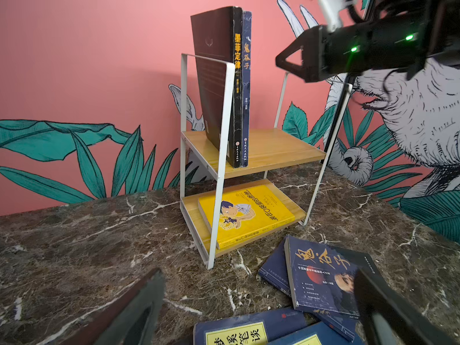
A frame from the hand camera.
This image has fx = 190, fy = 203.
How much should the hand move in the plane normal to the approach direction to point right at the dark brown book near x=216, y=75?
Left: 2.2 inches, up: 2.8 inches.
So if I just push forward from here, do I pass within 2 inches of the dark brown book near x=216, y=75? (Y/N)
N.
